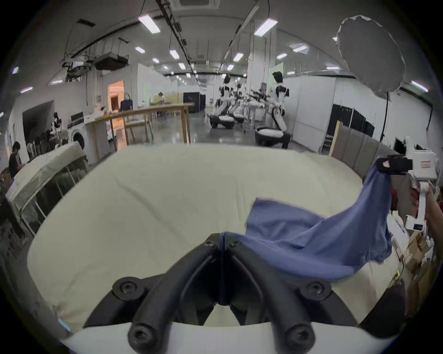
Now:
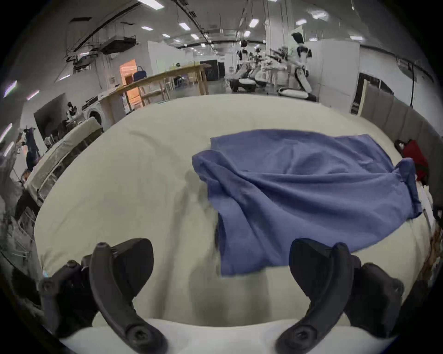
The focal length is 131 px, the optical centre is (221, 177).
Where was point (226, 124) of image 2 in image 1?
[212, 192]
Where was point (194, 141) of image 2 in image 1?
[188, 212]
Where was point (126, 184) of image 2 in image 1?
[138, 251]
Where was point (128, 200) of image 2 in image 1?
[145, 267]
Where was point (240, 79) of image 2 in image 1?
[220, 115]
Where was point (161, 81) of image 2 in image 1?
[146, 113]
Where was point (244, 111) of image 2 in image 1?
[226, 174]
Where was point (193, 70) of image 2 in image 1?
[178, 110]
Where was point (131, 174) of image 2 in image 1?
[139, 242]
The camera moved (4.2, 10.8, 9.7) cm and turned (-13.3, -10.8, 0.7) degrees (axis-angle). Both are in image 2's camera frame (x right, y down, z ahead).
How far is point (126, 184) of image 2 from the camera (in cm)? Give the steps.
Same point in image 1: (138, 251)
Lens distortion: too large to triangulate
Depth ~ 22.7 cm
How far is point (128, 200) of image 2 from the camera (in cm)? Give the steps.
Same point in image 1: (145, 267)
Lens distortion: too large to triangulate
Depth ~ 19.7 cm
